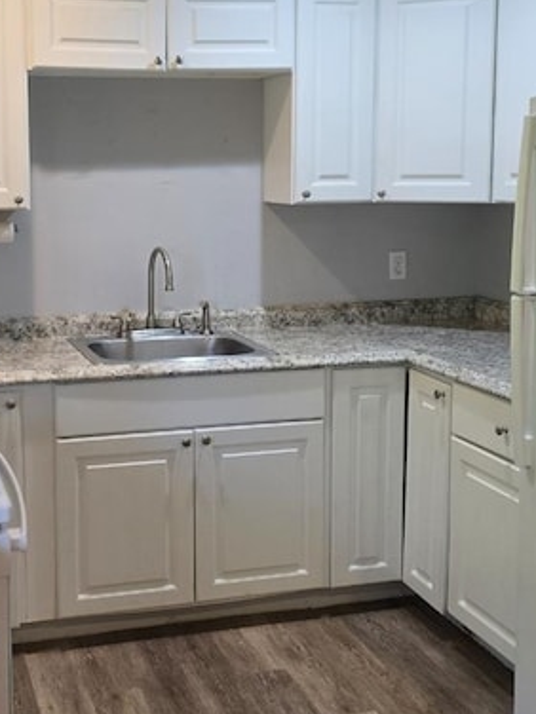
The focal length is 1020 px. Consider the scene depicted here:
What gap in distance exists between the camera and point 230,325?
3.79 m

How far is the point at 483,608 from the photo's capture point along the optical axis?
308cm

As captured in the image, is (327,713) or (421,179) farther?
(421,179)

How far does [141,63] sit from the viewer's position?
3.29 metres

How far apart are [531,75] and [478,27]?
280mm

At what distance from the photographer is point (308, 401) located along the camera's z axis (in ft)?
11.0

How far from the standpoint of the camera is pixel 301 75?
347cm

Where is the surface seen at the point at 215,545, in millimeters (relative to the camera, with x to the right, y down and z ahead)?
(-176, 611, 3327)

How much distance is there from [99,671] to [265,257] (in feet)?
5.29

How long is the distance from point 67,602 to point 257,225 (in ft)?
5.05

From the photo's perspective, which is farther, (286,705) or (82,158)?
(82,158)

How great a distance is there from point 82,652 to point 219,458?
29.5 inches

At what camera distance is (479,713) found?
2959 millimetres

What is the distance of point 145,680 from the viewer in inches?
120

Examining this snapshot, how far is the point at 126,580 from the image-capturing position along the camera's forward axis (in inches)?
128

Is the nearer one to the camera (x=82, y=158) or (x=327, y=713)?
(x=327, y=713)

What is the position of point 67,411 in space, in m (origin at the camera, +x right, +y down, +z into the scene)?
(-0.62, 0.17, 3.07)

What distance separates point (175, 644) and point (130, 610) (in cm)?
18

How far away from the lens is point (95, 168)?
3.56 meters

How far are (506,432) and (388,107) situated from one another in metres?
1.27

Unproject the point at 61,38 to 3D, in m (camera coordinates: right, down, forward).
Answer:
(-0.66, -1.02, 3.16)
